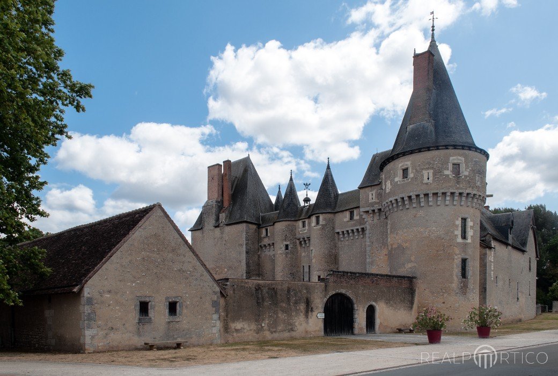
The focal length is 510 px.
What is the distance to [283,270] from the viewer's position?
140ft

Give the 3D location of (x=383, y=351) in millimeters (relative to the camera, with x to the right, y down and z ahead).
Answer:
(3617, 5663, 17625)

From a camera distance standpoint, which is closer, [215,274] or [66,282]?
[66,282]

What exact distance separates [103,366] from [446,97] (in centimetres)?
2684

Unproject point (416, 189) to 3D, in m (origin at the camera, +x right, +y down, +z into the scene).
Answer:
(8.25, 0.08, 30.47)

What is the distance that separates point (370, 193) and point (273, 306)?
15637mm

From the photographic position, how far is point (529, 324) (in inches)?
1374

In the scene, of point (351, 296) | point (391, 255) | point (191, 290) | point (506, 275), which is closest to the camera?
point (191, 290)

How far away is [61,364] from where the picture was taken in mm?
14461

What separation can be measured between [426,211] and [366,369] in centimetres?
1900

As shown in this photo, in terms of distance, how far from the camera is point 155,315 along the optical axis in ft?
63.2

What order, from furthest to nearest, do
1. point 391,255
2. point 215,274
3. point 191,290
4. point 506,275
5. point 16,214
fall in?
point 215,274, point 506,275, point 391,255, point 191,290, point 16,214

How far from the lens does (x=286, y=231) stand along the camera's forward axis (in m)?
43.0

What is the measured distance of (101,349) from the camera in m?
17.5

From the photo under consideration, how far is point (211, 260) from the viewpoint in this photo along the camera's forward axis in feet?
154

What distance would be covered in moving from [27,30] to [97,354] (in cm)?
1080

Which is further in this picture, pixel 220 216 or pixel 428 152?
pixel 220 216

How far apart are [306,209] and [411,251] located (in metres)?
13.9

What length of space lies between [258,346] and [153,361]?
18.7 feet

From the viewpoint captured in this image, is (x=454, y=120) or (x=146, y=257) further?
(x=454, y=120)

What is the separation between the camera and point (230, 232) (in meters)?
46.2

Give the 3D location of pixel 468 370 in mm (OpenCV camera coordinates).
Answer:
(4574, 4418, 12297)

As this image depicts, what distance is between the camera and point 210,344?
822 inches
